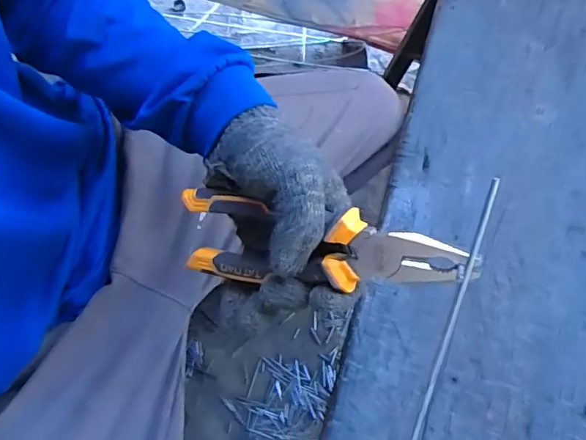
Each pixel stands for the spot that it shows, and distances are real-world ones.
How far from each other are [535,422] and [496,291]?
4.83 inches

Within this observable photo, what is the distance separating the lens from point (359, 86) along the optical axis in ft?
1.771

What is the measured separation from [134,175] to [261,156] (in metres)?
0.232

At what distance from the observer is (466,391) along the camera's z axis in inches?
18.03

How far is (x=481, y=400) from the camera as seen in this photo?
1.497 feet

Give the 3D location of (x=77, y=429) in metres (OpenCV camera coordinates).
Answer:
(-0.175, 0.170, 0.385)

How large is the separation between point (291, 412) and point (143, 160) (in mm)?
535

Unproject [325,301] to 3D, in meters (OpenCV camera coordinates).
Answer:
(0.020, 0.050, 0.298)

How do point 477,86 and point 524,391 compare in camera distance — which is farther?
point 477,86

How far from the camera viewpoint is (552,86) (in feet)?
1.880

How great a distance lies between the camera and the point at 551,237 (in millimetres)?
512

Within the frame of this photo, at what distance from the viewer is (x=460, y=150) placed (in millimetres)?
542

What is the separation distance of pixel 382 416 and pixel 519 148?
1.076 ft

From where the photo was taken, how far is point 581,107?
22.18 inches

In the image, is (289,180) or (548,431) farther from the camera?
(548,431)

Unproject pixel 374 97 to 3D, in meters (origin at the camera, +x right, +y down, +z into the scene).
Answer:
(0.092, -0.138, 0.546)

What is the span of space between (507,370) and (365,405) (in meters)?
0.142

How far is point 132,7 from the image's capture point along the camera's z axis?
0.344 meters

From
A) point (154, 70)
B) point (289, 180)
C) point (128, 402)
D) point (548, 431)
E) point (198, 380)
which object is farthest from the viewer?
point (198, 380)

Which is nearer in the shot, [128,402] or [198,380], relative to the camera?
[128,402]

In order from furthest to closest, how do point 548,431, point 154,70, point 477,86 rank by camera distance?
point 477,86 → point 548,431 → point 154,70

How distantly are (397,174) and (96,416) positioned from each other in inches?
14.76

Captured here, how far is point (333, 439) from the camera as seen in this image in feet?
1.445
